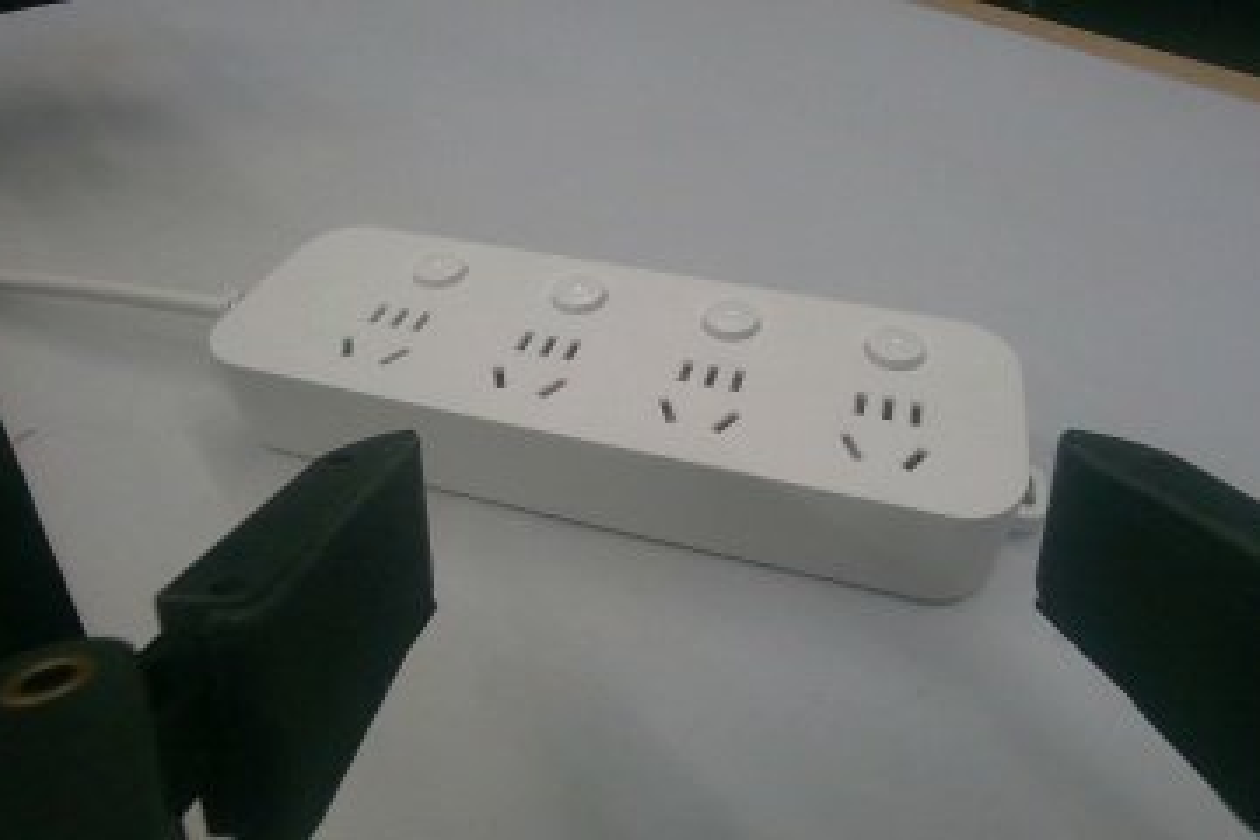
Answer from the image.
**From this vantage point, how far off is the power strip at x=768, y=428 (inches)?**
around 6.7 inches

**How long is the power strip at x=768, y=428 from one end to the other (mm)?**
around 200 millimetres

